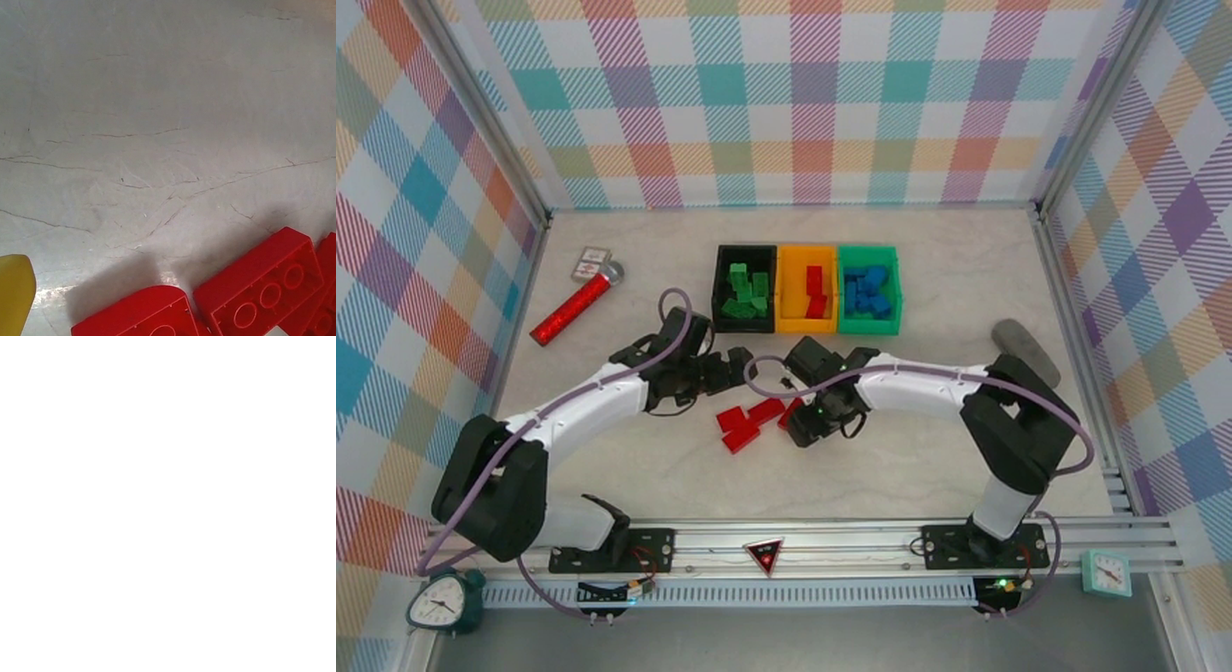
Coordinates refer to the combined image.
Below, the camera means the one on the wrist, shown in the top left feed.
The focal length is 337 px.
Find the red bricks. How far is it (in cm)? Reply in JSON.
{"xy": [268, 287], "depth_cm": 16.8}
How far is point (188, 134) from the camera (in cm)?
16.0
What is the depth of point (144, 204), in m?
0.15
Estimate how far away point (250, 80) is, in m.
0.17
